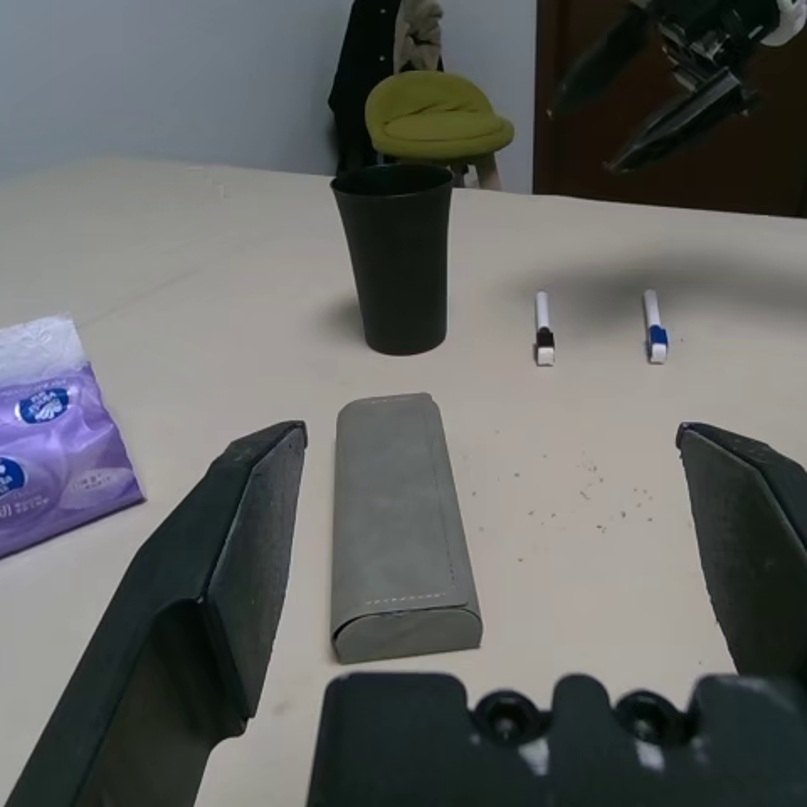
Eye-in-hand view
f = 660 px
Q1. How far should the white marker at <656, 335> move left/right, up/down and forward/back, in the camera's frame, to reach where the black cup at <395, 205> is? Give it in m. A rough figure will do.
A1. left: 0.18 metres, up: 0.07 metres, back: 0.05 metres

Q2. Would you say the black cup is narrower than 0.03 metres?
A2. nope

